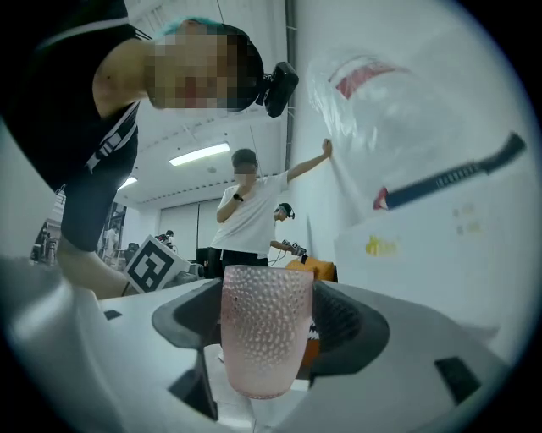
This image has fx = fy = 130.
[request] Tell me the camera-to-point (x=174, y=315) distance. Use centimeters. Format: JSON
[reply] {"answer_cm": 4.7}
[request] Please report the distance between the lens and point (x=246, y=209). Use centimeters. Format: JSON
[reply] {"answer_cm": 89.1}
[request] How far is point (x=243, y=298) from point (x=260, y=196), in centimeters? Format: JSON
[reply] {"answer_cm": 86.9}
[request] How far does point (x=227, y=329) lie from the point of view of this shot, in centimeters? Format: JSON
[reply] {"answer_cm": 8.3}
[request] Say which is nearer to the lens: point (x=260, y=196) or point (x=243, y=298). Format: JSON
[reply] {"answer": "point (x=243, y=298)"}
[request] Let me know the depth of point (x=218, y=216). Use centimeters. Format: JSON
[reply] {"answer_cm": 87.3}
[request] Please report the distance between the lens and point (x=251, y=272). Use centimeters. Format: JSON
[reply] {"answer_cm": 8.9}
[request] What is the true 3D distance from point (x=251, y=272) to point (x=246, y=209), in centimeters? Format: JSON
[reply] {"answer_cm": 82.2}
